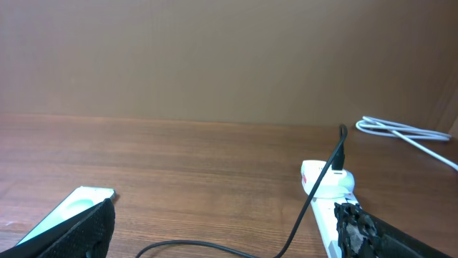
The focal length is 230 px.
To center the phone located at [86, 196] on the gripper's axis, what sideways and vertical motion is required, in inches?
left by 8.6 and down by 6.8
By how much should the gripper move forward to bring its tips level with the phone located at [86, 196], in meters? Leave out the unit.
0.207
